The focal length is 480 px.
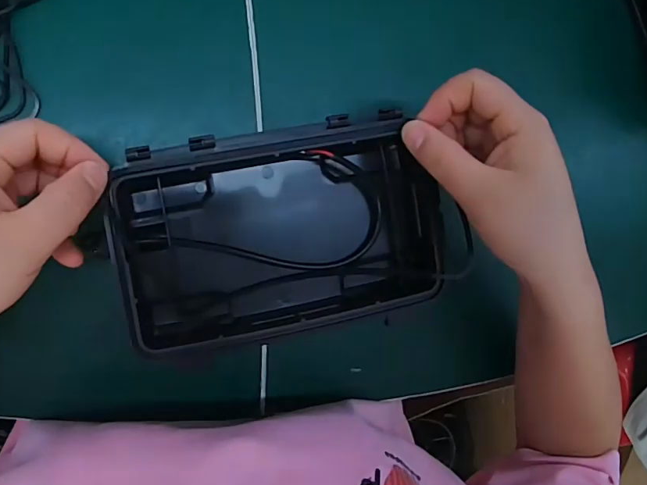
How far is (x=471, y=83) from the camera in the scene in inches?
9.24

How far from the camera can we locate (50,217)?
0.575 ft

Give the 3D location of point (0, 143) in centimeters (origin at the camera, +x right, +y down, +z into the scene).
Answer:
(-13.3, -4.3, 16.5)

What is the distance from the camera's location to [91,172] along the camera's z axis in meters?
0.192

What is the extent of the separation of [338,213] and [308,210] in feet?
0.061

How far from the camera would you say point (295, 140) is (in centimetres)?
24.0

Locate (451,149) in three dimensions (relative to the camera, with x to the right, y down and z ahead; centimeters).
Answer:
(6.8, -4.4, 23.8)

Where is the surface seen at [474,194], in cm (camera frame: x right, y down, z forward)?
(7.9, -2.2, 23.5)

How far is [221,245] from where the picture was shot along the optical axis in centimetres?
26.1

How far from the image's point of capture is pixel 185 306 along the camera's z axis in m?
0.259

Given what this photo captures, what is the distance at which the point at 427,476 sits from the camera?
266 mm

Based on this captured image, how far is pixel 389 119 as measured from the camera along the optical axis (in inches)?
10.27

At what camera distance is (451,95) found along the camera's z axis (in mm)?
242
